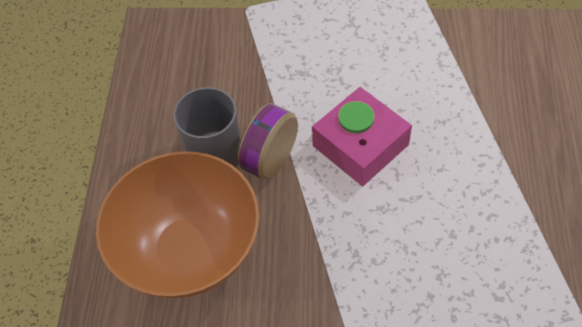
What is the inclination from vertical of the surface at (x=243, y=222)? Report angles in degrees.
36
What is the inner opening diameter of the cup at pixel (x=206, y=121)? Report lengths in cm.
7
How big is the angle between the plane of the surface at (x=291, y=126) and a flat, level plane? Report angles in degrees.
90
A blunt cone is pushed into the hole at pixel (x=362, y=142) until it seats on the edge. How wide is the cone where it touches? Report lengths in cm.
1
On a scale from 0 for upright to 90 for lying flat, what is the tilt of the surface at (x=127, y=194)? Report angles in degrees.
22
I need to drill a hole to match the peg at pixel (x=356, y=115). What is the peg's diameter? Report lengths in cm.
4
